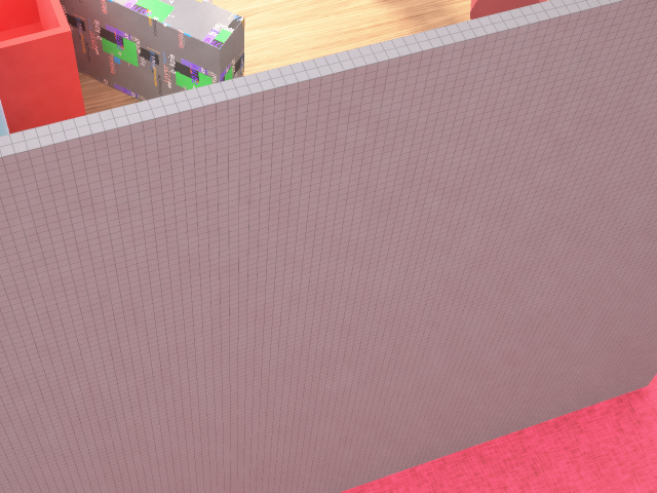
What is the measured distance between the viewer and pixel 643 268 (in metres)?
1.47

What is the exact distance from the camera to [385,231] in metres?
1.12

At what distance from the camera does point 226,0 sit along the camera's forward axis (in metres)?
1.49

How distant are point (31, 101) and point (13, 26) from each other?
7.96 inches

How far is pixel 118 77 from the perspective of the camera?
1.37 m

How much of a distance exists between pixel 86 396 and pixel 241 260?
261 millimetres

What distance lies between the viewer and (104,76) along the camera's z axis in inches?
54.32

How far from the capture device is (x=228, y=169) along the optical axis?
930 mm

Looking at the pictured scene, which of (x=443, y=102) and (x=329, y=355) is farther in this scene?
(x=329, y=355)

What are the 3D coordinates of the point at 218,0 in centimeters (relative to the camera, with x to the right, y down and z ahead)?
(-15.2, -33.9, 148.8)

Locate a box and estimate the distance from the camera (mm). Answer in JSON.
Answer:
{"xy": [155, 44], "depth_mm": 1275}

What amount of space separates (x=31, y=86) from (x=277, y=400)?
49.2cm

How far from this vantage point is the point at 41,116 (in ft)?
4.29

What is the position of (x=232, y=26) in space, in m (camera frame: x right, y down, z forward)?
(-0.110, -0.253, 1.242)

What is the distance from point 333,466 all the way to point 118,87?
0.68 metres

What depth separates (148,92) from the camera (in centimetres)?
136.0

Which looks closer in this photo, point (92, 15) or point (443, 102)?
point (443, 102)
